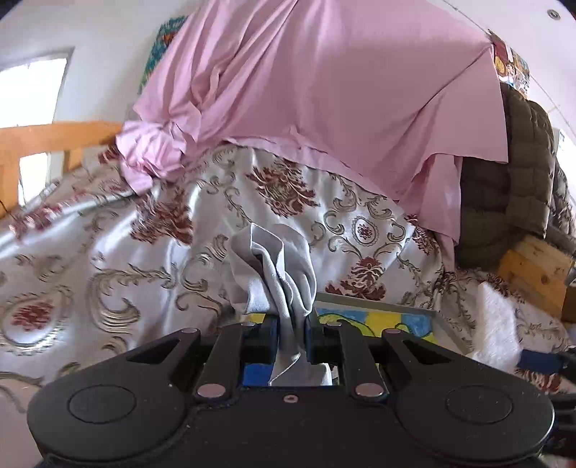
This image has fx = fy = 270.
Operator: Depth-wise, the surface at (199, 176) or the surface at (259, 255): which comes first?
Robot: Of the surface at (199, 176) and the surface at (259, 255), the shallower in depth is the surface at (259, 255).
Operator: depth of the surface at (170, 291)
(in centimetres)
Robot: The distance from the camera to the surface at (170, 291) comes out to 29 cm.
Operator: Could you estimate how far the surface at (399, 170) is from the camera? (in centimetres)
Robot: The scene depth at the surface at (399, 170) is 88 cm.
Operator: Which is the more faraway one, the surface at (225, 93) or the surface at (503, 145)?
Robot: Measured from the camera, the farther of the surface at (225, 93) and the surface at (503, 145) is the surface at (225, 93).
Operator: What's the depth to the surface at (187, 135)? (in centimetres)
Robot: The distance from the camera to the surface at (187, 135) comes out to 69 cm.
Operator: dist the surface at (259, 255) to the surface at (399, 170)? (in centimetres)
Robot: A string stretched from the surface at (259, 255) to the surface at (399, 170) would measure 88 cm.
